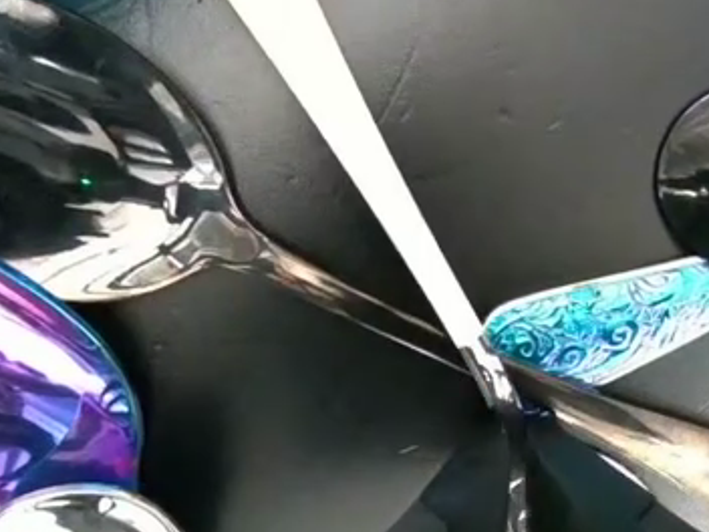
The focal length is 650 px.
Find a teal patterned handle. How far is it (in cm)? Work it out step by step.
Pixel: (625, 321)
Opposite edges: (615, 275), (638, 367)
Apparent span = √((638 - 615)² + (367 - 275)²) = 95 px
True span ≈ 1.7 cm
Distance from the camera = focal length × true span / apparent span = 650 × 1.7 / 95 = 11.6 cm
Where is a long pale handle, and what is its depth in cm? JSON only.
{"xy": [343, 144], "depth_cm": 10.1}
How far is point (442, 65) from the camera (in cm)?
10.2
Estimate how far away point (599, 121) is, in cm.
10.6
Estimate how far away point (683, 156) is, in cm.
10.8
